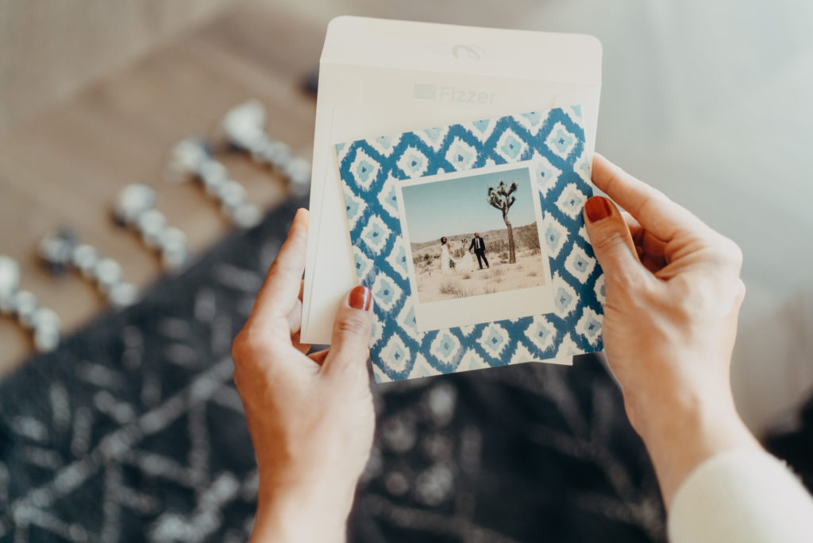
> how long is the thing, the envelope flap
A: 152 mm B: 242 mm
A
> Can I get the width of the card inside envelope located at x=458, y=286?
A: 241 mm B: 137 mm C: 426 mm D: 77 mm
B
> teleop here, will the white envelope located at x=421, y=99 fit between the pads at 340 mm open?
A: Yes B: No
A
